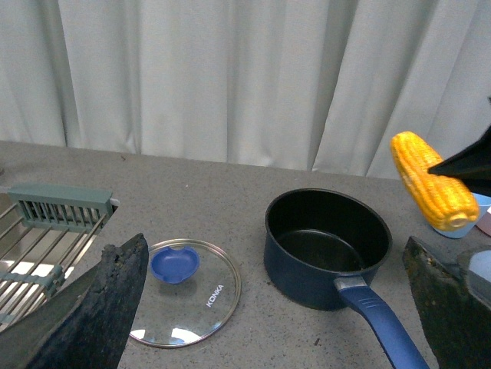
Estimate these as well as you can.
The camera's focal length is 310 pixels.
I need to move sideways to line up with the pot at (327, 242), and the move is 5 in to the right.
From the hand's current position, the corn at (447, 204) is to the right.
To be level with the pot at (327, 242), the gripper must still advance 12 in.
Only counting the approach direction, the corn at (447, 204) is forward of the fingertip plane by 5 in.
